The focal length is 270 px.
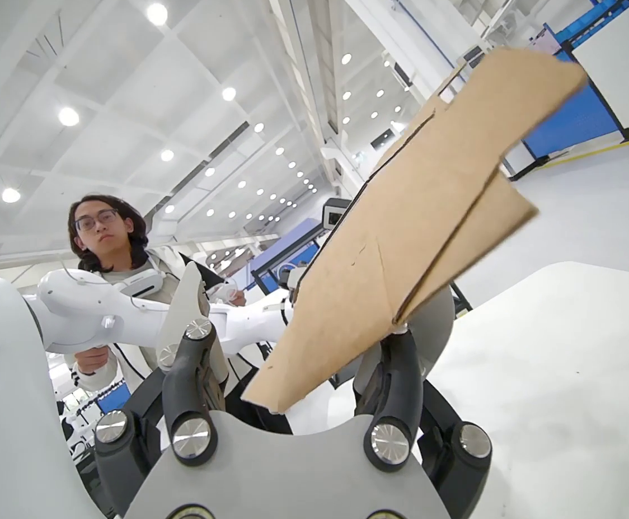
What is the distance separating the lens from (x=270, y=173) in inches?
224.86

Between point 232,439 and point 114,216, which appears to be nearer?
point 232,439

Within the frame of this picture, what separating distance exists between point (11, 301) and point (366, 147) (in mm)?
6012

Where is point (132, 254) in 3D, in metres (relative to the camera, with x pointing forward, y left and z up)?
(0.848, 0.601, 0.012)

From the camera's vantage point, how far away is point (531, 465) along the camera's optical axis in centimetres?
27.3

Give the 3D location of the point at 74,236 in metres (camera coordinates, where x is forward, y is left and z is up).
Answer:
(0.786, 0.754, 0.070)

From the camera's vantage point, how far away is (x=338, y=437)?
0.206ft

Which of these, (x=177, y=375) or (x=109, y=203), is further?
(x=109, y=203)

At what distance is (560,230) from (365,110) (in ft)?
14.955

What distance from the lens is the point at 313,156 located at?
19.213 feet

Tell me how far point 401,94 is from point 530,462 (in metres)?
6.361

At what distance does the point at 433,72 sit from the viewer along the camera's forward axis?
3.218m

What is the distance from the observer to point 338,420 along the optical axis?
1.848ft

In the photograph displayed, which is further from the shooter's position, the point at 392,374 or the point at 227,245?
the point at 227,245

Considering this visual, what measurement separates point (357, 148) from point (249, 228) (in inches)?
113.01

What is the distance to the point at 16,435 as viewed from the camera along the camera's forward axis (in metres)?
0.244

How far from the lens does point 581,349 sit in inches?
13.88

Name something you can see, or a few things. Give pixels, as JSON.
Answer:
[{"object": "carton", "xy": [405, 221]}]
